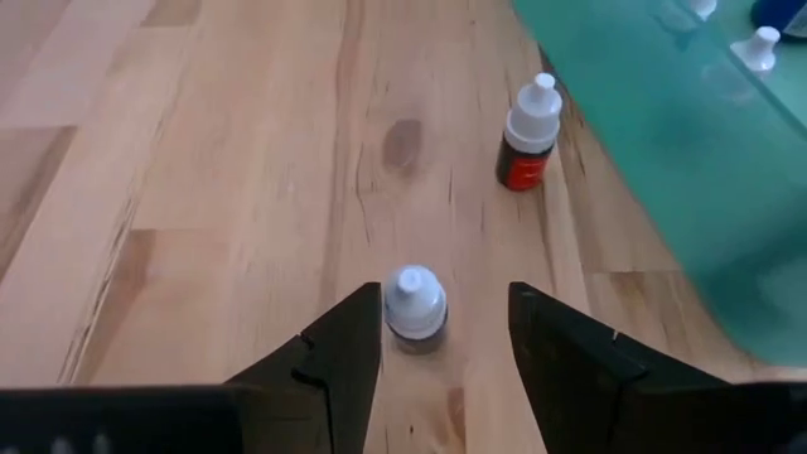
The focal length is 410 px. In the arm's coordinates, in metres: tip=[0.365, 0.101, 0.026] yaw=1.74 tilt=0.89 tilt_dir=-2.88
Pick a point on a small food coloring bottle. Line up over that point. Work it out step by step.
Small food coloring bottle: at (414, 308)
Spot straight below the gripper: (453, 335)
Gap right in the image ≈ -0.010 m
Gap up in the image ≈ -0.002 m
Image right, in the arm's axes = (cos(yaw), sin(yaw)) = (cos(1.74), sin(1.74)) = (-0.168, 0.986)
Image up, in the arm's axes = (-sin(yaw), cos(yaw)) = (-0.986, -0.168)
Move = gap right × image right + gap up × image up = -0.010 × (-0.168, 0.986) + (-0.002) × (-0.986, -0.168) = (0.004, -0.010) m
Target = tip + move = (0.365, 0.101) + (0.004, -0.010) = (0.369, 0.091) m
Distance to move = √(0.004² + (-0.010)²) = 0.011 m
Already lined up (within 0.02 m)? 0.011 < 0.02, so yes
